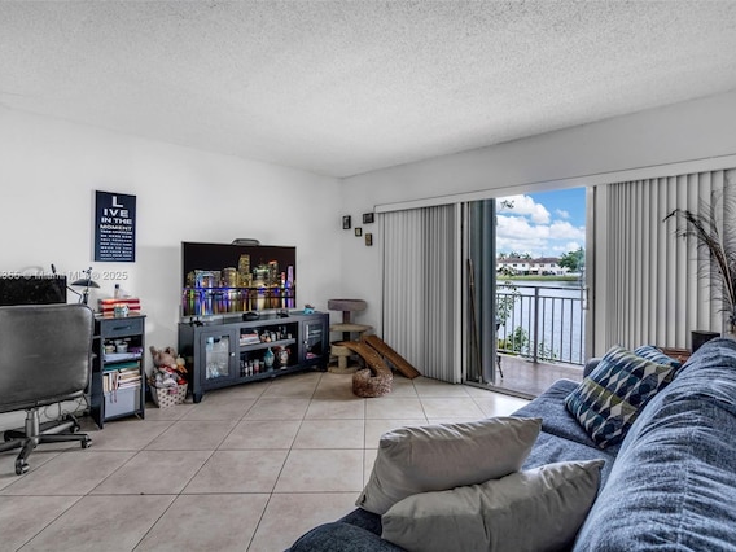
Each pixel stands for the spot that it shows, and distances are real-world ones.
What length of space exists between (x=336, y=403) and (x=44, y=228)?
2706 millimetres

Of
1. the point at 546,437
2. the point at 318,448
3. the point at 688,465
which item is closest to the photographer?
the point at 688,465

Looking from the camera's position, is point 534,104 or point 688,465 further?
point 534,104

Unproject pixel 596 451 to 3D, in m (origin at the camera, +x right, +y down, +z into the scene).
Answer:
(0.94, 0.72, 1.55)

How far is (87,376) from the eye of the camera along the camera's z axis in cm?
258

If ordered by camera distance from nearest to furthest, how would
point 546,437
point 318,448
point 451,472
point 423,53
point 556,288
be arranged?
point 451,472, point 546,437, point 423,53, point 318,448, point 556,288

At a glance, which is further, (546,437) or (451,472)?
(546,437)

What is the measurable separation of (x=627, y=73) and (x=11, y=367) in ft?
13.3

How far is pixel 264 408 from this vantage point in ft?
10.7

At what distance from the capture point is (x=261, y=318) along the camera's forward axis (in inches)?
160

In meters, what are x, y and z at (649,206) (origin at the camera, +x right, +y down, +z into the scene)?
(2.09, -0.51, 2.77)

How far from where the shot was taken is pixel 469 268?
3951mm

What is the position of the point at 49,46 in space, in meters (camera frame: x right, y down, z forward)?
(-1.71, -1.24, 2.09)

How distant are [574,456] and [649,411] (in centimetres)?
54

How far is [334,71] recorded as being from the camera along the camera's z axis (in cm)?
232

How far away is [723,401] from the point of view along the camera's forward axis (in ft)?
2.93

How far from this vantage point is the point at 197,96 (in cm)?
267

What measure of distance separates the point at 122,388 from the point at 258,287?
1.51 m

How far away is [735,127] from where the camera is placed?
2.44 m

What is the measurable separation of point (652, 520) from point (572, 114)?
3073mm

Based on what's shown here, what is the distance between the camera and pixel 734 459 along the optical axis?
70 cm

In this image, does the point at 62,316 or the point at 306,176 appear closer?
the point at 62,316

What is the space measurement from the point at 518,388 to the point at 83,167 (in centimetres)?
437
